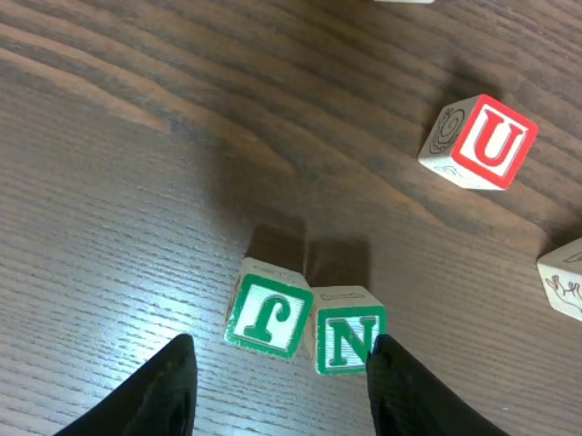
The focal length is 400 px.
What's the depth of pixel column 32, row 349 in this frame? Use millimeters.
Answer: Estimated at 175 mm.
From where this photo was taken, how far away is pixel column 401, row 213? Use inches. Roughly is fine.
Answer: Roughly 8 in.
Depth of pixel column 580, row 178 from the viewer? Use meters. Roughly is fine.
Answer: Maybe 0.20 m.
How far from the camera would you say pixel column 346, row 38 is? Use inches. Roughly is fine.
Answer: Pixel column 346, row 38 sits about 7 in away.
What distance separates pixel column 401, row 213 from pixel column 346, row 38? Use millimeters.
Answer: About 86 mm.
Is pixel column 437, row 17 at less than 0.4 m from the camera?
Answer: Yes
